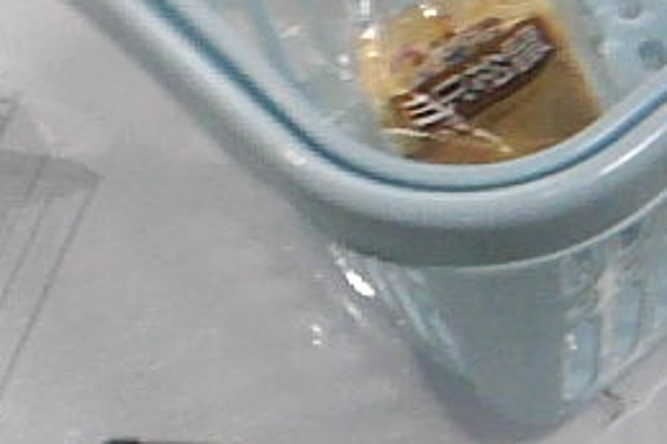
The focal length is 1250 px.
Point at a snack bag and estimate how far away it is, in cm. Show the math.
Position in the image: (473, 75)
Edges: (380, 124), (566, 31)
Apparent size = √((566 - 380)² + (124 - 31)²) = 208 px
Real size ≈ 6.9 cm
Depth = focal length · real size / apparent size = 1250 · 6.9 / 208 = 41.5 cm
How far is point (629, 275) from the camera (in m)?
0.366
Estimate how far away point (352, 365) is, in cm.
45.1
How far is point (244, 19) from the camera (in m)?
0.450
